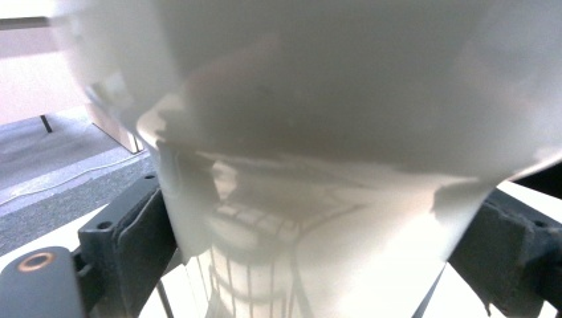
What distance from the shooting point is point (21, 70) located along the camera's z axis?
105.2 cm

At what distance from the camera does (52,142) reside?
1.601 m

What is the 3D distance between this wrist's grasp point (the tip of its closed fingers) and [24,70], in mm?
1386

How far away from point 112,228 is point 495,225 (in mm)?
89

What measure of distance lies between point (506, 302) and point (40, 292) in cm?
10.0

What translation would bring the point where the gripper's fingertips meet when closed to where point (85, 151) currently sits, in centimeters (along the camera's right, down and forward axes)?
(-106.6, -4.8, 142.8)

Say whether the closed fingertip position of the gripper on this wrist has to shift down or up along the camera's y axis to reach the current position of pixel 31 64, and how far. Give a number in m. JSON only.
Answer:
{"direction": "up", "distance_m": 0.362}

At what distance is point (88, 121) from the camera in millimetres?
1821

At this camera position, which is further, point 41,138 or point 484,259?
point 41,138

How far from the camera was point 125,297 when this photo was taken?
0.067 m

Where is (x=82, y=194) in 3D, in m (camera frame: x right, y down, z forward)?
(-0.886, 0.156, 1.276)

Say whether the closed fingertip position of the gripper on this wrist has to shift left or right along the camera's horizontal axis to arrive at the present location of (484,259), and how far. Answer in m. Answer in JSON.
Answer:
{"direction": "right", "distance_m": 0.042}

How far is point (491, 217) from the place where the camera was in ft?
0.226

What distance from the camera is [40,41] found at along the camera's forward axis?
1.059 meters

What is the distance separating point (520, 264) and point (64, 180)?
1.672 metres

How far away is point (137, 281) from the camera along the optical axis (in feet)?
0.232

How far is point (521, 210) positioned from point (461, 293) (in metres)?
0.212

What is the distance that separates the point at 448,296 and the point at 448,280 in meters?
0.016

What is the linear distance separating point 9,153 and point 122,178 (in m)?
0.695

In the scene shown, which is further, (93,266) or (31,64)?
(31,64)

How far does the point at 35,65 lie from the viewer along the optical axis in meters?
1.075

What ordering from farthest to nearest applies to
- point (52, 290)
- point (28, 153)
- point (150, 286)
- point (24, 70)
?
point (28, 153) > point (24, 70) > point (150, 286) > point (52, 290)

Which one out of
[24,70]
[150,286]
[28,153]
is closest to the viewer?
[150,286]

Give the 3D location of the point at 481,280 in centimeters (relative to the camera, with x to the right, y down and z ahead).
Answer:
(5.1, 3.1, 7.3)

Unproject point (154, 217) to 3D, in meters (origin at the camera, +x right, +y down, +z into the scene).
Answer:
(-0.034, 0.016, 0.076)

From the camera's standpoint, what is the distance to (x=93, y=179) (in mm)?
1356

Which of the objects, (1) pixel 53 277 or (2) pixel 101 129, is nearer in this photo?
(1) pixel 53 277
